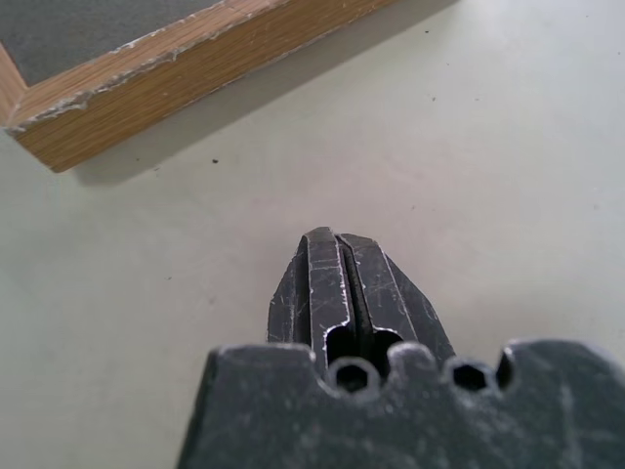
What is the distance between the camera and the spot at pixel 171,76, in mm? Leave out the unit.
113

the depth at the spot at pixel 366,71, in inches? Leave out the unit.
6

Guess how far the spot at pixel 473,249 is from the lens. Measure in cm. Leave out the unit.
11

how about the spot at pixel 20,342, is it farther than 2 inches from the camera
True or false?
True

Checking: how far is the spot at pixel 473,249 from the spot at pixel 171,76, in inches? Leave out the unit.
4

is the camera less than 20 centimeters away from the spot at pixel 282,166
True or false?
True

